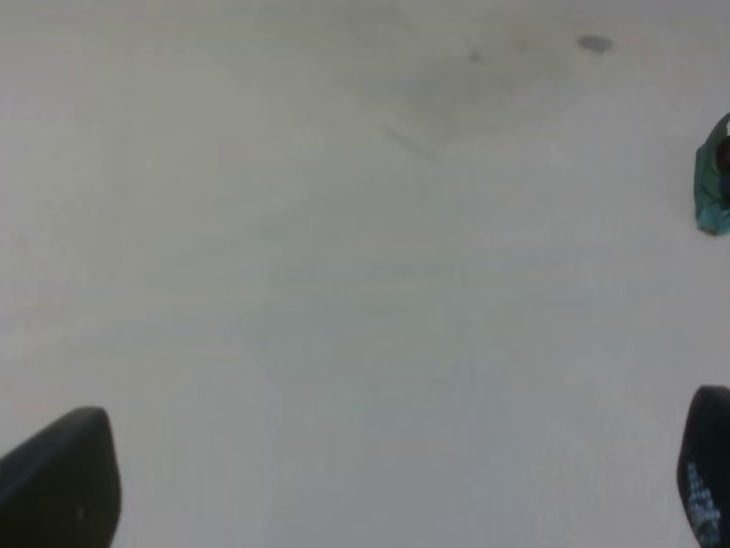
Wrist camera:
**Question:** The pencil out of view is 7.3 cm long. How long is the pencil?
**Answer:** 7.3 cm

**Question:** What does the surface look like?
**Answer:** It is a pale, mostly bare surface with a few dark marks.

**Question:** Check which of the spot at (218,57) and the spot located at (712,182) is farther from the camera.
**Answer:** the spot at (218,57)

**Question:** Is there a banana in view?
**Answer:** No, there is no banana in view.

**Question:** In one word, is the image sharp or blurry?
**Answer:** Blurry

